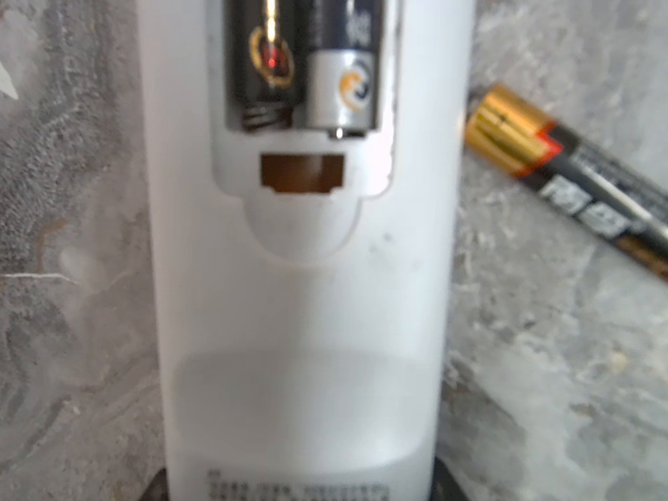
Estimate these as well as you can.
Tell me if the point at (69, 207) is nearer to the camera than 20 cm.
Yes
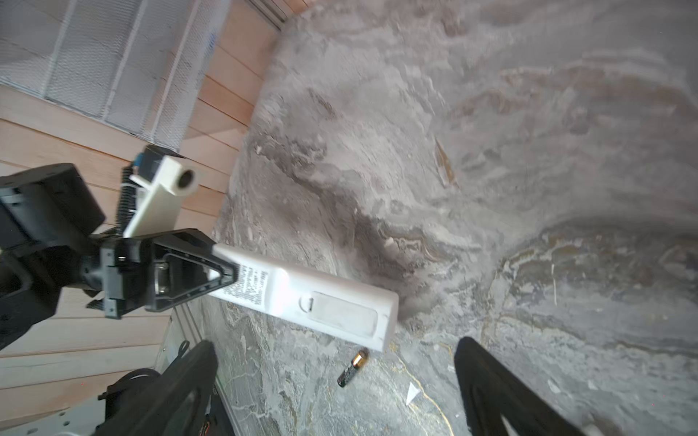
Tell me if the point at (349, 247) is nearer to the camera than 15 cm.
No
